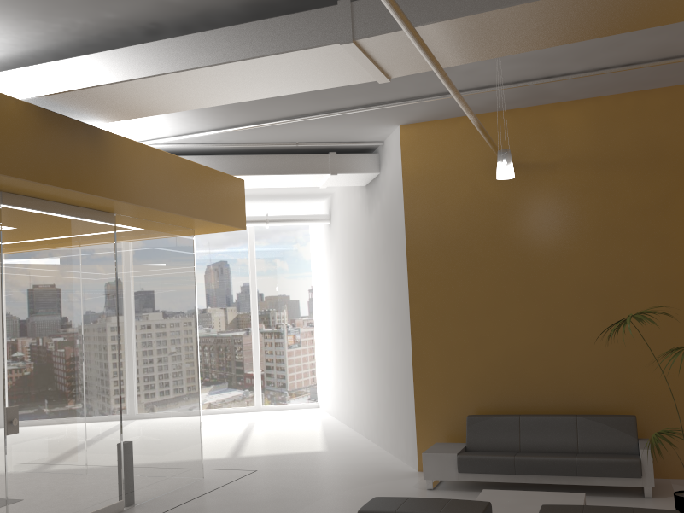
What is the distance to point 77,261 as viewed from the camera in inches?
304

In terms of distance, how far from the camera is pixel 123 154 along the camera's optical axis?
7.80 metres

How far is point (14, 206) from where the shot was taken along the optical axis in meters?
6.93

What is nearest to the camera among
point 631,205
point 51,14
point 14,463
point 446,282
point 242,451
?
point 51,14

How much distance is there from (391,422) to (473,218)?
3.29 metres

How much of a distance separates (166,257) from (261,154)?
264cm

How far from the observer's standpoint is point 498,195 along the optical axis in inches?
377

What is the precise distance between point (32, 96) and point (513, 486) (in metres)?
6.50

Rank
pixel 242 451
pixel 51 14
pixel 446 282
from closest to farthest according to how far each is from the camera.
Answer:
pixel 51 14 < pixel 446 282 < pixel 242 451

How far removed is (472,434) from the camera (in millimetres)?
9030

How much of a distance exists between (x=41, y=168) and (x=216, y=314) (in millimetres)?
10932

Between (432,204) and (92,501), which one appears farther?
(432,204)

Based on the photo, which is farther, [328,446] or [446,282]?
[328,446]

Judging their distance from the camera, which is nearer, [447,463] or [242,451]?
[447,463]

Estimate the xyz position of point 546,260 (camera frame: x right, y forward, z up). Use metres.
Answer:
(2.48, 9.33, -0.06)

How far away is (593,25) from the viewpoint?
575cm

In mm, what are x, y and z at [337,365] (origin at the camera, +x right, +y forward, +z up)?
(-87, 15038, -2179)

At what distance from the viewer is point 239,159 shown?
1080 cm

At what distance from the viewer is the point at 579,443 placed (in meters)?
8.60

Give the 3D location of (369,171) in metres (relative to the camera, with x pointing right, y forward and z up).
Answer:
(0.39, 11.14, 1.23)

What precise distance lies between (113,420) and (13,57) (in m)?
3.84

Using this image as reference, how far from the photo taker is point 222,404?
676 inches

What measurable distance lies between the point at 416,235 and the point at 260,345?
8.41 metres
